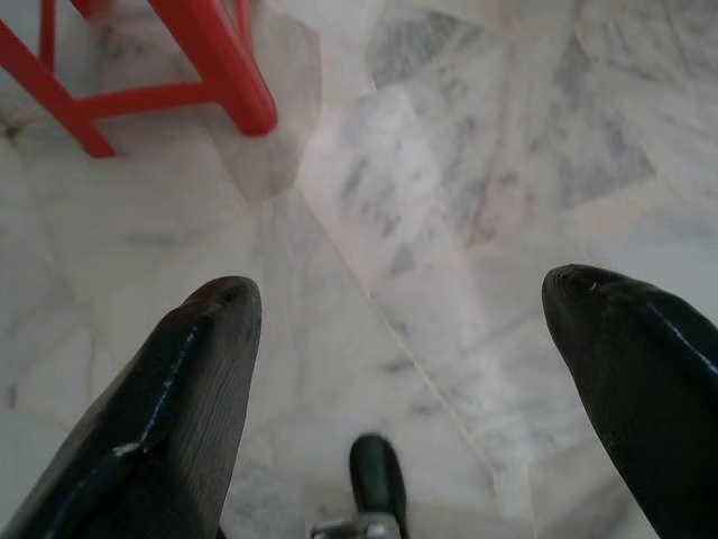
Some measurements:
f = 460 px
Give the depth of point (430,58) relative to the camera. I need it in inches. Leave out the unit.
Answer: 31.4
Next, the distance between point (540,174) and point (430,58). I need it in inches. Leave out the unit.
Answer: 11.1
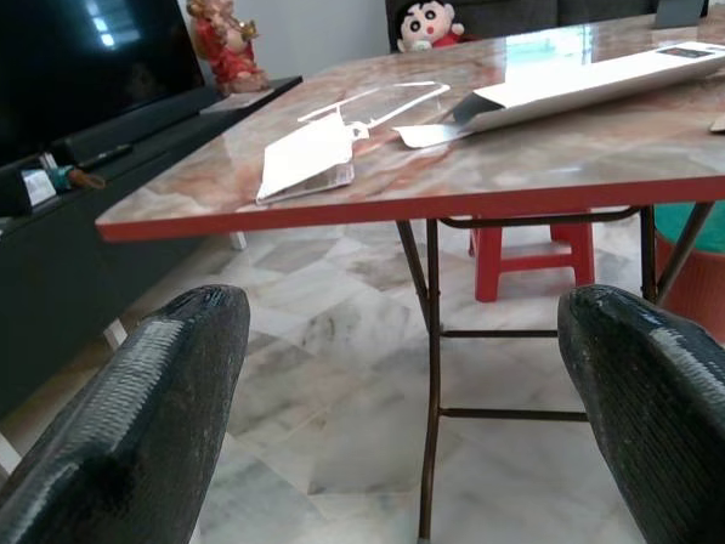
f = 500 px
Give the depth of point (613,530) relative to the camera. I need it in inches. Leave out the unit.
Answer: 33.3
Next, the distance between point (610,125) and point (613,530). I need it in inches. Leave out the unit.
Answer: 29.1
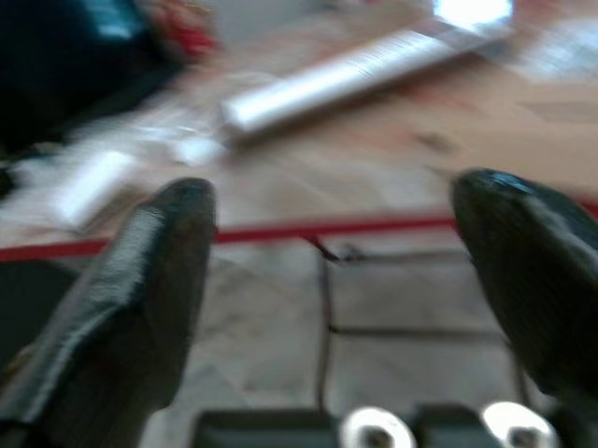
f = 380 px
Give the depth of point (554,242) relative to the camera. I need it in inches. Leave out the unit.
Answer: 2.4
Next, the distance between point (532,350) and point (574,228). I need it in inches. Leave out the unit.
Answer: 1.0
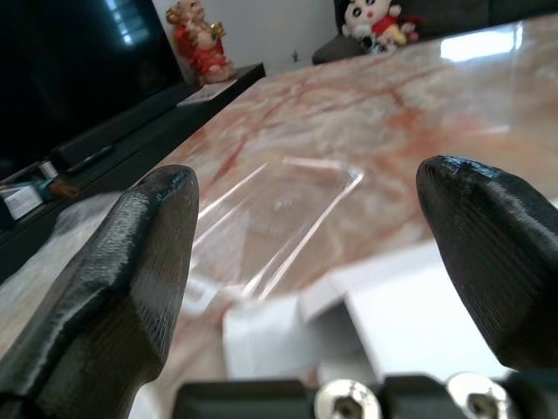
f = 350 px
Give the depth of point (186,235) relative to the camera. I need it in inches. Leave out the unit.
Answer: 3.4
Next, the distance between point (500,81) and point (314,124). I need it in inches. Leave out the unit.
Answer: 9.7
